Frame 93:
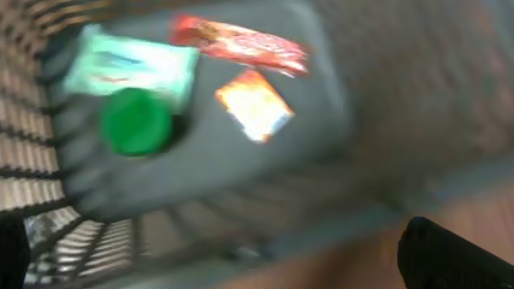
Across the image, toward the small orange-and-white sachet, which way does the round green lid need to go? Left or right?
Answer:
right
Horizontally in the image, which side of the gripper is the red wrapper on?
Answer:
right
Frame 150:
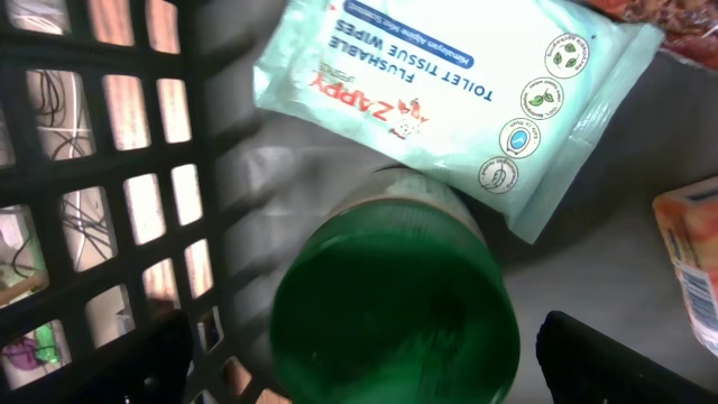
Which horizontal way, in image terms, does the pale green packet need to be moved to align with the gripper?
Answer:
left
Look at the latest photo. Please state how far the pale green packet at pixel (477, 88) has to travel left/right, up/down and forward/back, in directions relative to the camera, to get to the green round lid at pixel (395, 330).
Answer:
left 1.3 in, then down 2.9 in, then back 1.5 in
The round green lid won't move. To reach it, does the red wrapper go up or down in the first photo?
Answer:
down
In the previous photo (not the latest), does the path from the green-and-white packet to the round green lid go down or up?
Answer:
down
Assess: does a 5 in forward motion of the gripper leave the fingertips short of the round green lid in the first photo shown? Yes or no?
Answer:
yes
